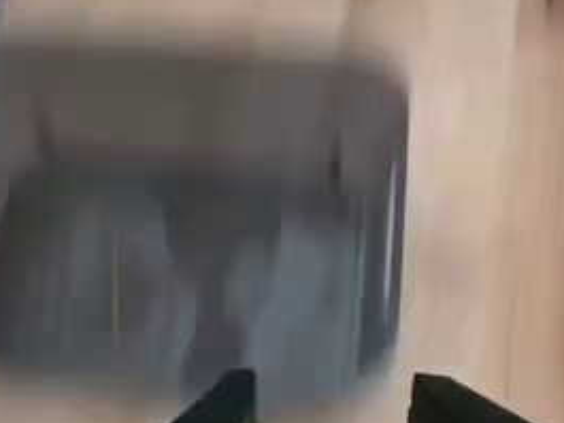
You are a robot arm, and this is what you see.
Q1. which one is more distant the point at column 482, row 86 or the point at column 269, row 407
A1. Looks like the point at column 482, row 86.

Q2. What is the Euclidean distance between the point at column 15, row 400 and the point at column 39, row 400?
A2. Approximately 0.4 inches.

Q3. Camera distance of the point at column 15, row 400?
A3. About 11.7 inches.

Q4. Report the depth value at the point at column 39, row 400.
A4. Close to 11.7 inches.

